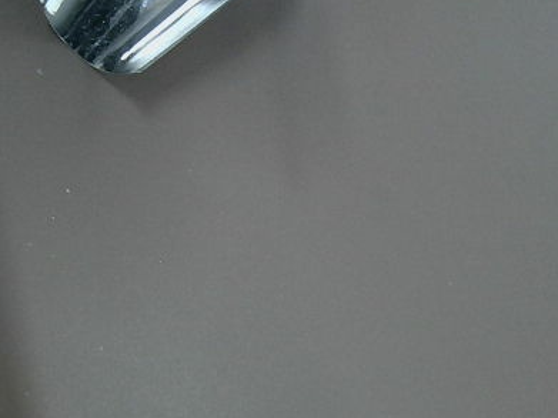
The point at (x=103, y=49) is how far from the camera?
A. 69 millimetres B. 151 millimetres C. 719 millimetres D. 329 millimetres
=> D
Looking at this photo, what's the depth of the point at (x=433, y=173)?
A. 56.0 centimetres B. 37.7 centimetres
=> B
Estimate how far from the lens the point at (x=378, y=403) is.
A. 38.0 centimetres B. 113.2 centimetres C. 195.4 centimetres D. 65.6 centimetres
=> A
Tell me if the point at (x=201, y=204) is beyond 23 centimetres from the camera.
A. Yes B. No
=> A
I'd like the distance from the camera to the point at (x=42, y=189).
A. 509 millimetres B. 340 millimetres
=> B
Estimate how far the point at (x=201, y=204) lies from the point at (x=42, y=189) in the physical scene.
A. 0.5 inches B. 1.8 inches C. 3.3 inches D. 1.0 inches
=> C
